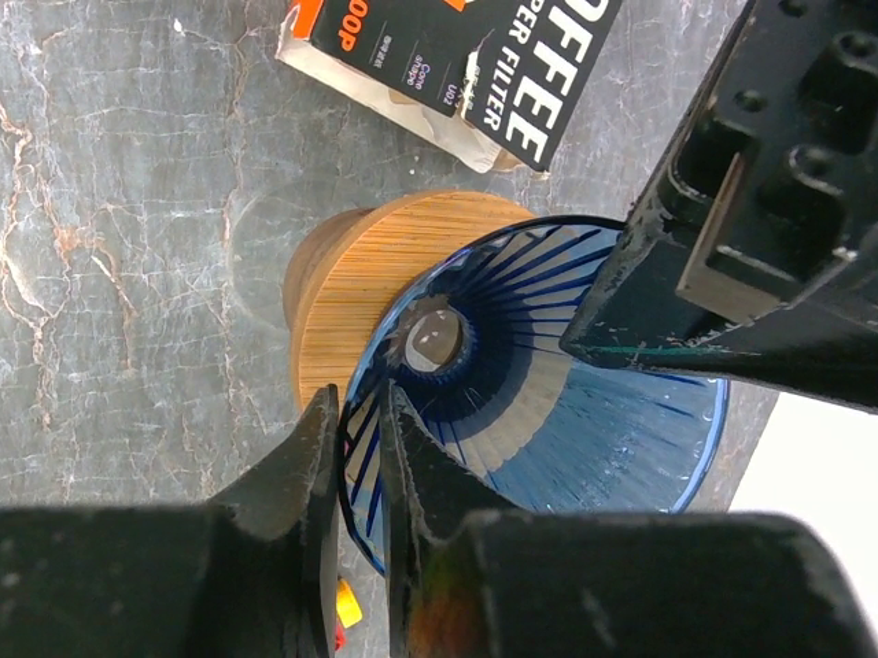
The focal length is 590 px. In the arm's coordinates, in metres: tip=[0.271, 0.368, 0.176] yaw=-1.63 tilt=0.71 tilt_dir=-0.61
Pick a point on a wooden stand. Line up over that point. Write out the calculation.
Wooden stand: pixel (368, 250)
Where the gripper would land: (324, 363)
Gap right in the picture ≈ 0.016 m
Gap up in the picture ≈ 0.031 m
Picture right, in the arm's axes = (cos(yaw), sin(yaw)) = (cos(-1.63), sin(-1.63)) = (-0.059, -0.998)
Picture up, in the arm's axes = (-sin(yaw), cos(yaw)) = (0.998, -0.059)
Move = gap right × picture right + gap up × picture up = 0.016 × (-0.059, -0.998) + 0.031 × (0.998, -0.059) = (0.030, -0.018) m
New position = tip + move = (0.271, 0.368) + (0.030, -0.018) = (0.301, 0.350) m
Distance to move = √(0.030² + (-0.018)²) = 0.035 m
Lined up already (within 0.02 m)? 0.035 ≥ 0.02, so no
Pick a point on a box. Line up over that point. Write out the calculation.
Box: pixel (469, 69)
Where the gripper would land: (324, 363)
Gap right in the picture ≈ 0.097 m
Gap up in the picture ≈ 0.092 m
Picture right, in the arm's axes = (cos(yaw), sin(yaw)) = (cos(-1.63), sin(-1.63)) = (-0.059, -0.998)
Picture up, in the arm's axes = (-sin(yaw), cos(yaw)) = (0.998, -0.059)
Move = gap right × picture right + gap up × picture up = 0.097 × (-0.059, -0.998) + 0.092 × (0.998, -0.059) = (0.086, -0.102) m
New position = tip + move = (0.271, 0.368) + (0.086, -0.102) = (0.357, 0.266) m
Distance to move = √(0.086² + (-0.102)²) = 0.133 m
Lined up already (within 0.02 m)? 0.133 ≥ 0.02, so no
